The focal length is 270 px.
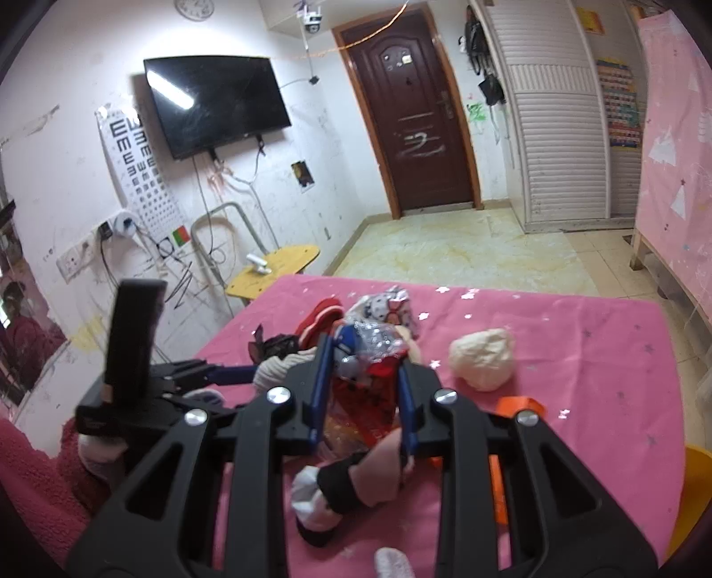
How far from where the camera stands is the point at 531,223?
5.642 ft

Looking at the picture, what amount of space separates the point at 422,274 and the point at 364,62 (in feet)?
6.529

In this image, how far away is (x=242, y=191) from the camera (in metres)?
1.296

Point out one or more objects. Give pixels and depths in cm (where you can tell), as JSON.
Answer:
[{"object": "orange cardboard box", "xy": [519, 406]}, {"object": "crinkly red snack wrapper", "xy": [372, 356], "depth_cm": 10.7}, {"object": "pink bench", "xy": [579, 356], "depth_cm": 18.0}]

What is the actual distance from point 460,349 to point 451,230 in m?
2.112

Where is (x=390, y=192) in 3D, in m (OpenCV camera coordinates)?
(0.286, -0.850, 2.559)

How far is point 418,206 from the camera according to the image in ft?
8.568

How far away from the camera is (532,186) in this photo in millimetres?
1561

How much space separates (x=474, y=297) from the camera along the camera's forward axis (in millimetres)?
297

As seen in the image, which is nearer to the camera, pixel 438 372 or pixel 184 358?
pixel 438 372

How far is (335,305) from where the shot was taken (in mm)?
311

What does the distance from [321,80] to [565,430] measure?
9.226 feet

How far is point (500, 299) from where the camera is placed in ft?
0.918

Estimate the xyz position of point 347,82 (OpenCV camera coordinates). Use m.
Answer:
(-0.120, -1.807, 2.021)

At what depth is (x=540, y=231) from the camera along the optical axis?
5.629ft

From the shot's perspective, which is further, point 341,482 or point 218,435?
point 341,482

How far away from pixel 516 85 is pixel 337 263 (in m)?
1.896

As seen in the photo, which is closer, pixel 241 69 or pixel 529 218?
pixel 241 69
